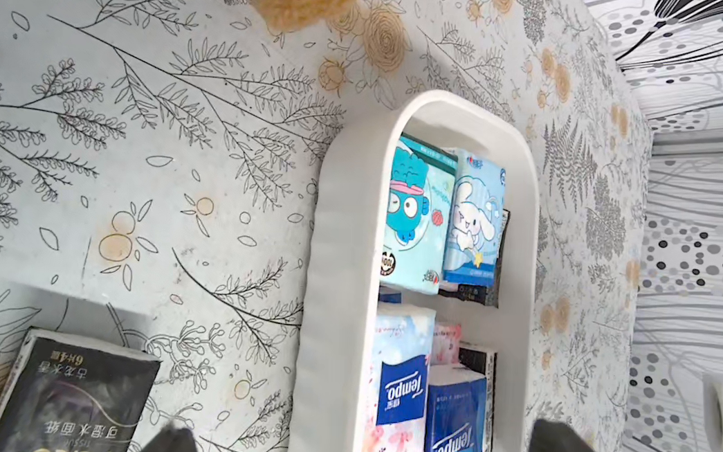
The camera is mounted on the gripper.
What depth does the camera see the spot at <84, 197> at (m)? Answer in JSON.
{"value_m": 0.187}
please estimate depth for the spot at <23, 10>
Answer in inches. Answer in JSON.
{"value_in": 6.6}
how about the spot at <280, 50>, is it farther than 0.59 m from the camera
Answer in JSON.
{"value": false}
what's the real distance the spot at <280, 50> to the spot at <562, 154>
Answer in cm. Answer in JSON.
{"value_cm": 38.8}
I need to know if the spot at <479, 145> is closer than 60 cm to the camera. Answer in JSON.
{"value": true}
